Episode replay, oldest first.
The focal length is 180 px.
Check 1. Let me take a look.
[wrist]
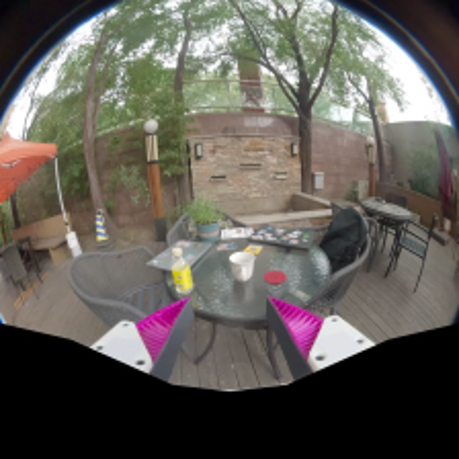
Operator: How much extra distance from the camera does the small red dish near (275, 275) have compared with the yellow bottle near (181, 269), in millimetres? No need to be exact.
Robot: 114 mm
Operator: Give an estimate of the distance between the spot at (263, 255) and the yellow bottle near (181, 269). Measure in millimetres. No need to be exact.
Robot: 434 mm
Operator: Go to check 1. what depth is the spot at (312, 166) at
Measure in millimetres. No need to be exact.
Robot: 3869 mm
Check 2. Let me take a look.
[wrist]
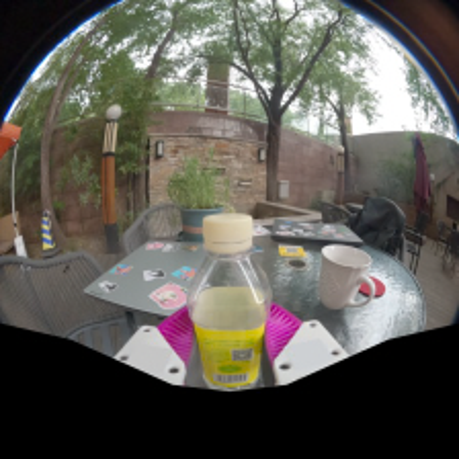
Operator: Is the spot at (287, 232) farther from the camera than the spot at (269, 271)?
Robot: Yes
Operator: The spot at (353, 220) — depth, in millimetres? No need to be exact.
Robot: 794 mm
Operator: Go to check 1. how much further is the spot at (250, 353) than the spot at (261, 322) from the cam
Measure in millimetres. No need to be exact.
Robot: 476 mm
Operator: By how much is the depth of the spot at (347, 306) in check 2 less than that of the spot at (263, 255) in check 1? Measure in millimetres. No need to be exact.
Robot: 627 mm
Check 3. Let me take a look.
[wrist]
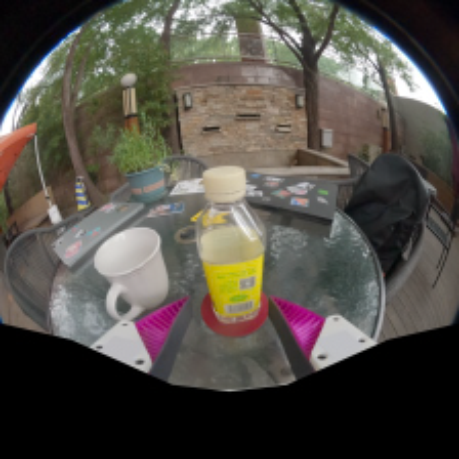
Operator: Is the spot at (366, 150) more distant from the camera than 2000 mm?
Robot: Yes
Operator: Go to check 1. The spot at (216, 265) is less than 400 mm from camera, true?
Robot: No
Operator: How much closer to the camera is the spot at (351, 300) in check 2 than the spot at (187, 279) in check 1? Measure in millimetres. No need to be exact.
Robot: 368 mm
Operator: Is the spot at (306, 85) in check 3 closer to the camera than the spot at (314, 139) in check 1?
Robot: Yes
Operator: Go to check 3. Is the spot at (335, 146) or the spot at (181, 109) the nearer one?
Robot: The spot at (181, 109)
